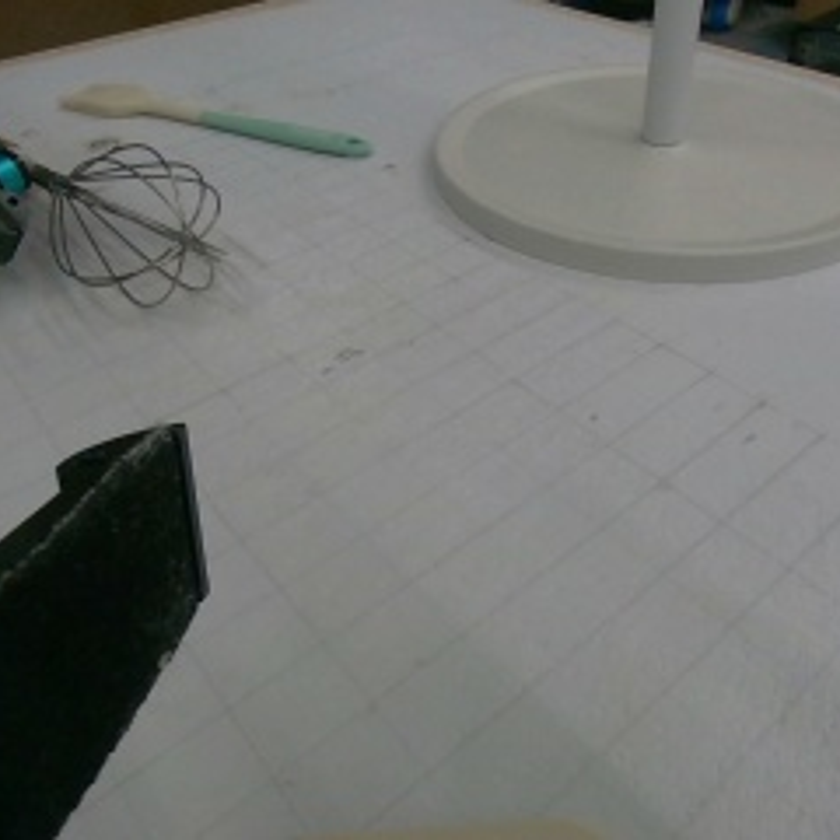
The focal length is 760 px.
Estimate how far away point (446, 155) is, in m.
0.340
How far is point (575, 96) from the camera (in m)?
0.394
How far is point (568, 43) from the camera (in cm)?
49.6
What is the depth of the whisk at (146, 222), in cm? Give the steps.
Physical span ≈ 7.0 cm
Opposite edges: (51, 241), (219, 209)
Span in pixels = √((219 - 51)² + (241 - 209)²) = 171 px
Distance from the camera = focal length × physical span / span in pixels = 760 × 7.0 / 171 = 31.1 cm
